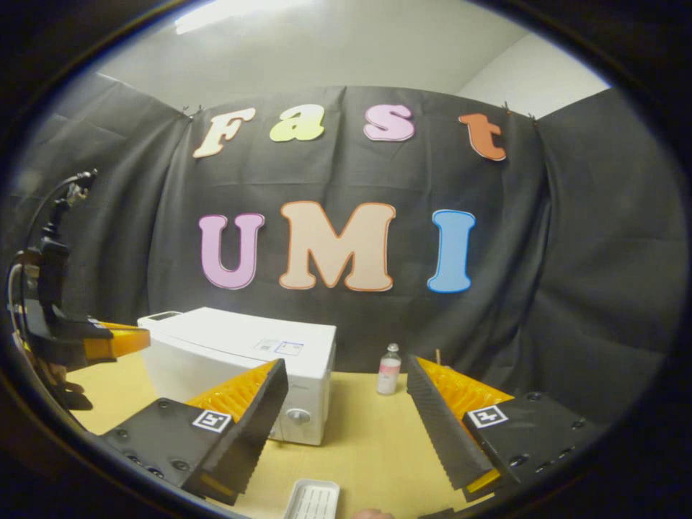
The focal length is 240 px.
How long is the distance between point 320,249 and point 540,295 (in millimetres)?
824

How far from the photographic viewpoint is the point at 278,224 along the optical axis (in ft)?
2.454

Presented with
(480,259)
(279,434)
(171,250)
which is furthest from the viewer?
(171,250)

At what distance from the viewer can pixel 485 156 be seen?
2.165 ft

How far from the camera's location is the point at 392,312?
0.718 metres

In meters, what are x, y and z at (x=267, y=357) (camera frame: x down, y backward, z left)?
(0.197, -0.358, 0.140)

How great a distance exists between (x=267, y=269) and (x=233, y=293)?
0.175 meters

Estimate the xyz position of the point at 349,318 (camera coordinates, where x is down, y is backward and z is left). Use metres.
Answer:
(0.219, -0.728, -0.013)

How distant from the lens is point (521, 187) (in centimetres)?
63.1

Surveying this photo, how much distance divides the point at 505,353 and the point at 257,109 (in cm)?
157.8

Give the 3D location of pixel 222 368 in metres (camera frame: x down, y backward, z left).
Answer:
(0.214, -0.318, 0.216)

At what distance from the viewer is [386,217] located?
71.7 centimetres

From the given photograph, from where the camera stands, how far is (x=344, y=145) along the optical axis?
2.441 feet

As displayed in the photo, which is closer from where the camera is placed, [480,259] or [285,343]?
[285,343]

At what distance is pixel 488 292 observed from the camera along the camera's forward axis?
67.1 cm

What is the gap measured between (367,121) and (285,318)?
88.4 cm

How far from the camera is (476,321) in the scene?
2.234 ft

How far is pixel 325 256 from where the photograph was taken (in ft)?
2.408

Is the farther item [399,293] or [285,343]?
[399,293]

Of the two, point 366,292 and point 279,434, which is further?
point 366,292

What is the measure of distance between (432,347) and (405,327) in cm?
13.5

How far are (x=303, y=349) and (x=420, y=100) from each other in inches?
42.78

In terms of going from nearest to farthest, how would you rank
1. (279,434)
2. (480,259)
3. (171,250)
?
(279,434) < (480,259) < (171,250)
